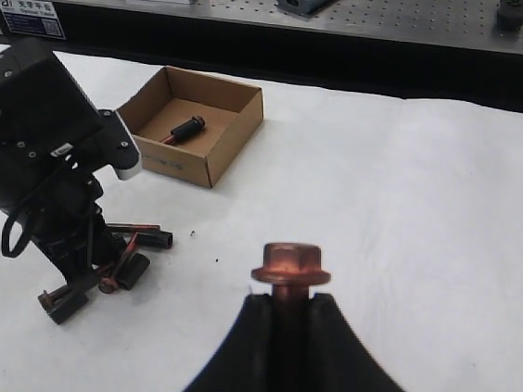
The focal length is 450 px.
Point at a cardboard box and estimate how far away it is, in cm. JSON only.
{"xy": [177, 94], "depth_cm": 66.8}
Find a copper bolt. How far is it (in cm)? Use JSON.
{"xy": [290, 267], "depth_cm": 11.0}
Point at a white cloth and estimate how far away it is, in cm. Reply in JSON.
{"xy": [439, 206], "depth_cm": 52.1}
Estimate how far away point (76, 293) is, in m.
0.432
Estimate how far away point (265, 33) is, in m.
0.738
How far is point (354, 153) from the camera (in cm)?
58.7
